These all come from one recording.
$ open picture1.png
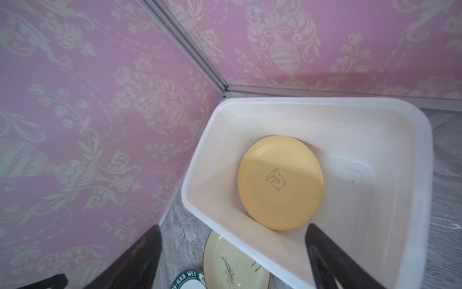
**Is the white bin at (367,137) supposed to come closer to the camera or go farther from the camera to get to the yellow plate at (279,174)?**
farther

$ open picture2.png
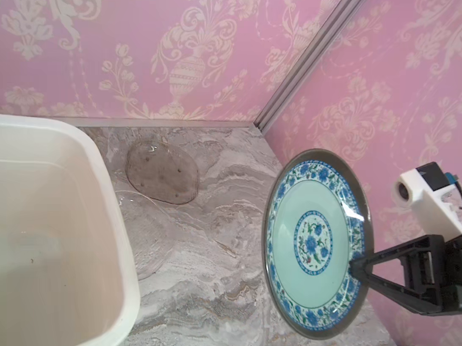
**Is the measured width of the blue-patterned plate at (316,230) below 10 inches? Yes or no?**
yes

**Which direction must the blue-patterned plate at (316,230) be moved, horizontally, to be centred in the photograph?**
left

